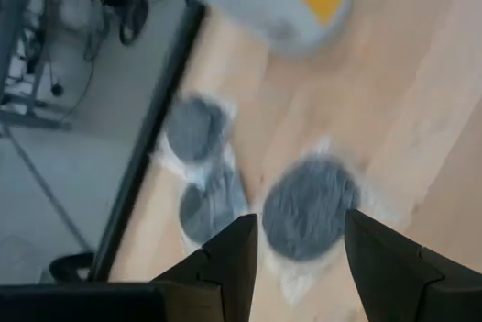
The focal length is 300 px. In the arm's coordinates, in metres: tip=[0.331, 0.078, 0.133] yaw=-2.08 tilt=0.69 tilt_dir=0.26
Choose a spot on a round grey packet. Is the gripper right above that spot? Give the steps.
Round grey packet: at (311, 208)
Spot straight below the gripper: (376, 213)
Error right in the picture ≈ -0.054 m
Error up in the picture ≈ 0.003 m
Picture right, in the arm's axes = (cos(yaw), sin(yaw)) = (cos(-2.08), sin(-2.08)) = (-0.487, -0.873)
Picture up, in the arm's axes = (-sin(yaw), cos(yaw)) = (0.873, -0.487)
Move = error right · picture right + error up · picture up = -0.054 · (-0.487, -0.873) + 0.003 · (0.873, -0.487) = (0.029, 0.046) m
Target = tip + move = (0.331, 0.078) + (0.029, 0.046) = (0.360, 0.124) m
Distance to move = √(0.029² + 0.046²) = 0.054 m
Lined up (within 0.02 m)? 0.054 ≥ 0.02, so no
